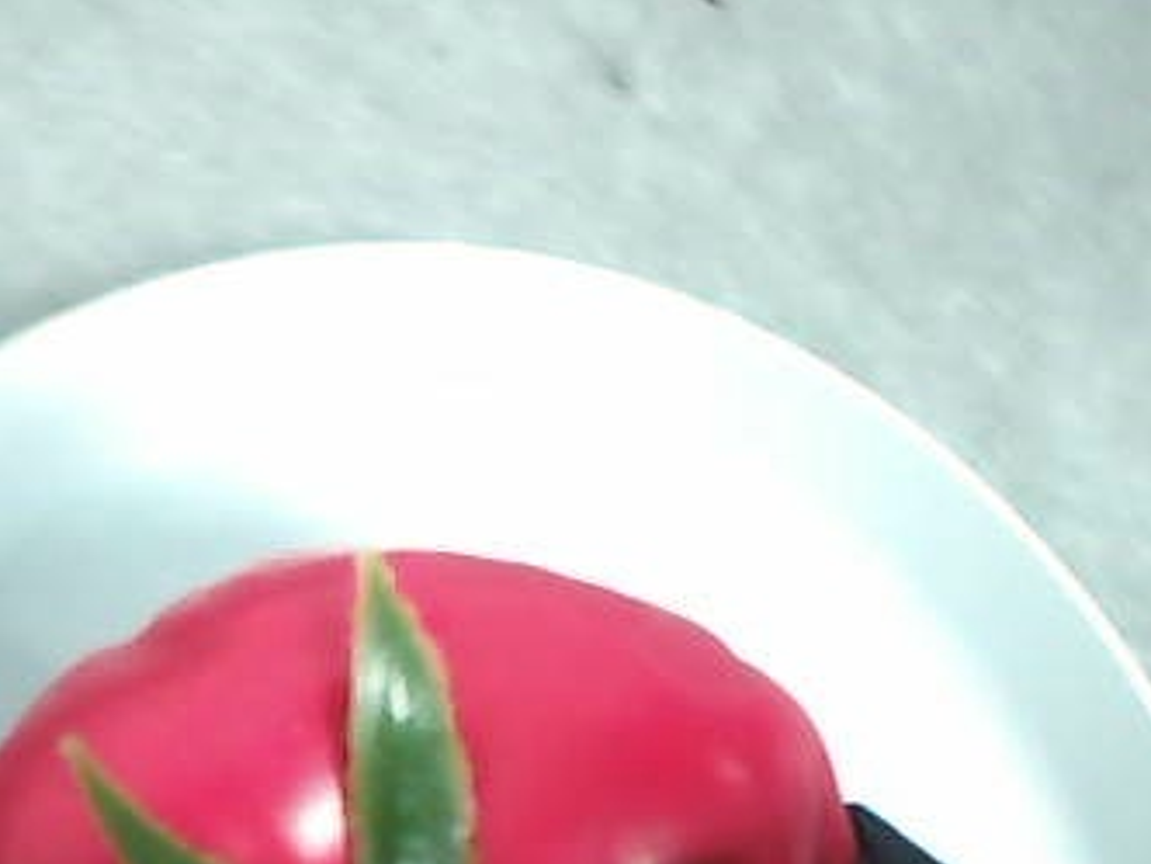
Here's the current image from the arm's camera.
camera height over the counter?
18.6 centimetres
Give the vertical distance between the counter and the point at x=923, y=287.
0.0 centimetres
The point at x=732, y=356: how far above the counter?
1.8 centimetres
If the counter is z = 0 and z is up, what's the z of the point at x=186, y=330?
1.5 centimetres
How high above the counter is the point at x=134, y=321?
1.7 centimetres
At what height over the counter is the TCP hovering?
6.4 centimetres
